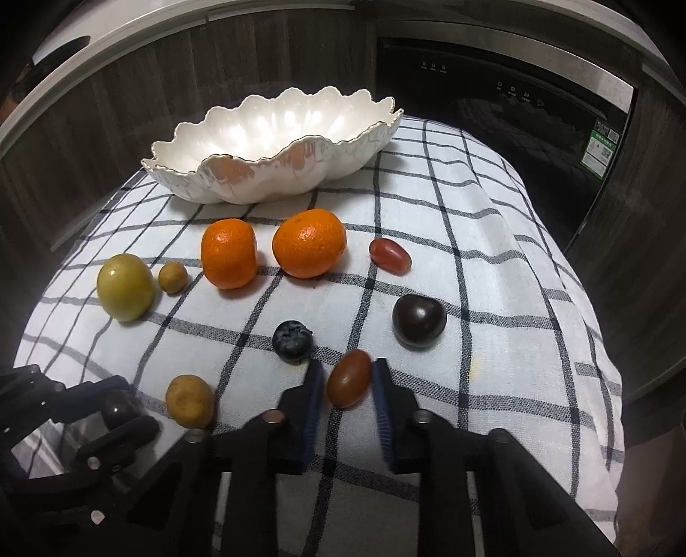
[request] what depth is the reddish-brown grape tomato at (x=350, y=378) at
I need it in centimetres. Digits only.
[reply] 11.1
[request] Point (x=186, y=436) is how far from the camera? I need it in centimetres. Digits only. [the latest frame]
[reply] 6.3
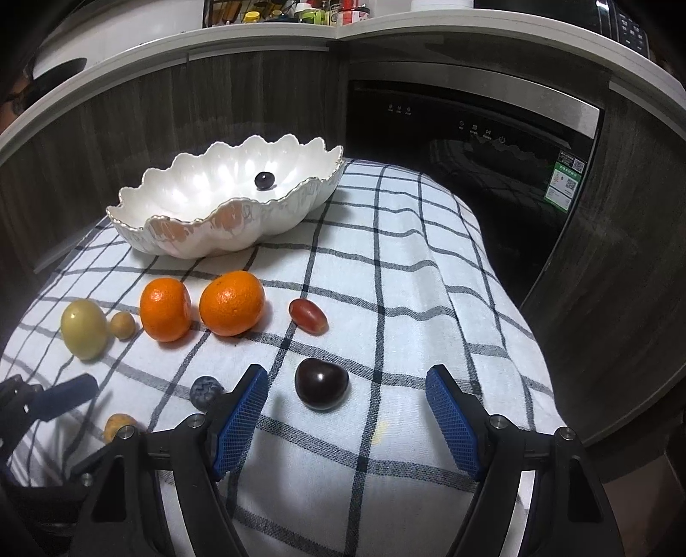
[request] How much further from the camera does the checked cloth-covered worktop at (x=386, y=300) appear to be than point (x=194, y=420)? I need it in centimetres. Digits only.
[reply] 12.3
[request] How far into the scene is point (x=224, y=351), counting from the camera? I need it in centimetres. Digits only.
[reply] 15.8
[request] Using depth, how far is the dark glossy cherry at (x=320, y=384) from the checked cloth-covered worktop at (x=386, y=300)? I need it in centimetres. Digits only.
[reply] 9.0
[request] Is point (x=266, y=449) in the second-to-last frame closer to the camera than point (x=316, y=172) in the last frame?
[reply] yes
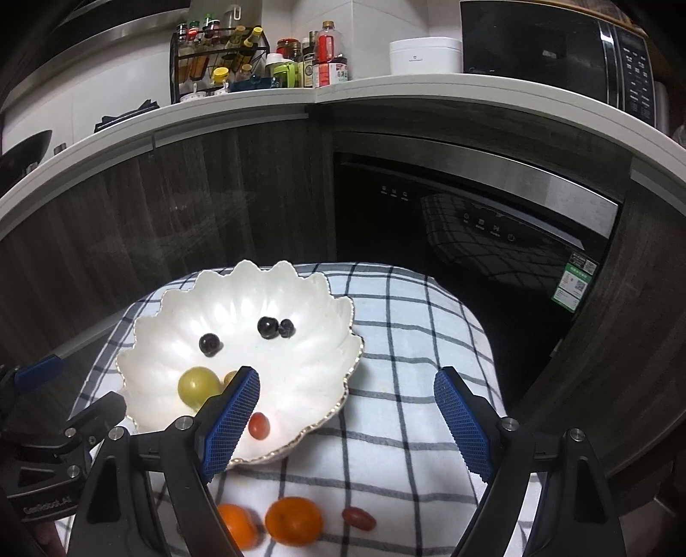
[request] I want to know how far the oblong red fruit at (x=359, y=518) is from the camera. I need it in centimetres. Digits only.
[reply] 15.4
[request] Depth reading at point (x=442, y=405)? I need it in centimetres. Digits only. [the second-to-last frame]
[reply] 8.8
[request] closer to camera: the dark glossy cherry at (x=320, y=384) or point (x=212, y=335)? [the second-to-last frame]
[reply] dark glossy cherry at (x=320, y=384)
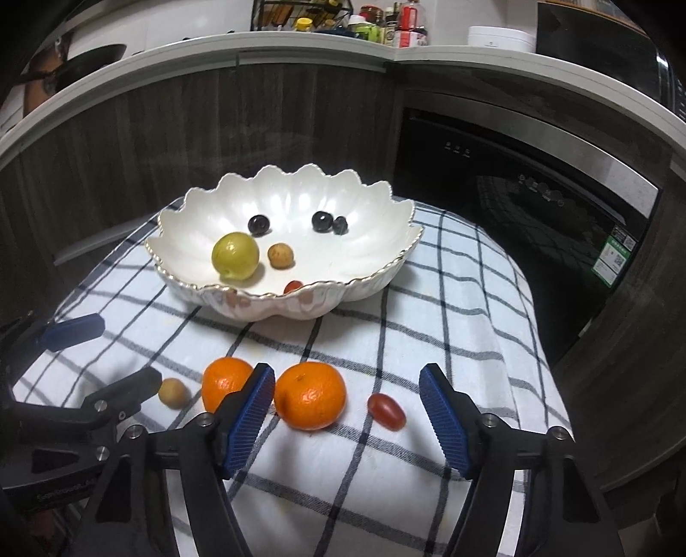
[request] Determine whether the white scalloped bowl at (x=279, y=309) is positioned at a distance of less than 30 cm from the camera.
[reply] yes
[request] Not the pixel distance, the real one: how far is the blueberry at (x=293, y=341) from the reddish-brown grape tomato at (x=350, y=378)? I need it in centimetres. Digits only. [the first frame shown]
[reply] 3.5
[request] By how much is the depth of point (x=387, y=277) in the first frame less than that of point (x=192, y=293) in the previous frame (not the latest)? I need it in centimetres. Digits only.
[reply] 16.3
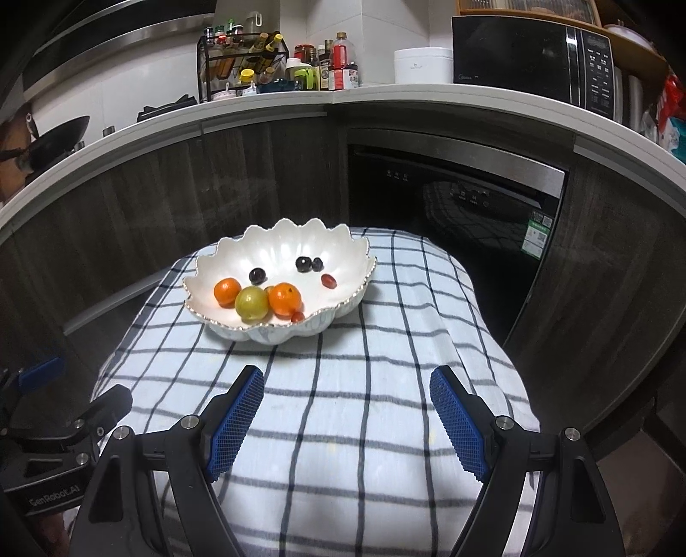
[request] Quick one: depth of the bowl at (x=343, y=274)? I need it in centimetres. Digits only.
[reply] 42.7
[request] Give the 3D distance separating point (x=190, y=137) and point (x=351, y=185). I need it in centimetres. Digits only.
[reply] 48.9
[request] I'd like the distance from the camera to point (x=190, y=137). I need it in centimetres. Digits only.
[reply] 46.0
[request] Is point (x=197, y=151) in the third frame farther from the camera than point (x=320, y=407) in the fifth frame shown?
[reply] yes
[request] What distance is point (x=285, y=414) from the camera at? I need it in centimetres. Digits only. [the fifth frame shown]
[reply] 25.1
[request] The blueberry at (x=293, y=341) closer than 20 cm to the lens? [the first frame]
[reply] yes
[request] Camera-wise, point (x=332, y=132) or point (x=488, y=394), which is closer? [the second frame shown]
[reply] point (x=488, y=394)
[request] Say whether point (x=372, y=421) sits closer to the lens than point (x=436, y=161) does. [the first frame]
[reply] yes
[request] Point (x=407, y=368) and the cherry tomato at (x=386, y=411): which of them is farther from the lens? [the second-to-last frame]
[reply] point (x=407, y=368)
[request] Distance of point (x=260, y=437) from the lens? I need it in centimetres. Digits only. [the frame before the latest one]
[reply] 14.9
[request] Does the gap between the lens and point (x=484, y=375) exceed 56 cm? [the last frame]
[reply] no
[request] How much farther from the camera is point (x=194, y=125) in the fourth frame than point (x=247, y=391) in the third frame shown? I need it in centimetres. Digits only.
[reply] 30.6
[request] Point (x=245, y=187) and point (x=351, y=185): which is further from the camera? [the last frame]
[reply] point (x=351, y=185)
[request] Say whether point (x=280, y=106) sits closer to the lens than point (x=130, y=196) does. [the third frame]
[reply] no
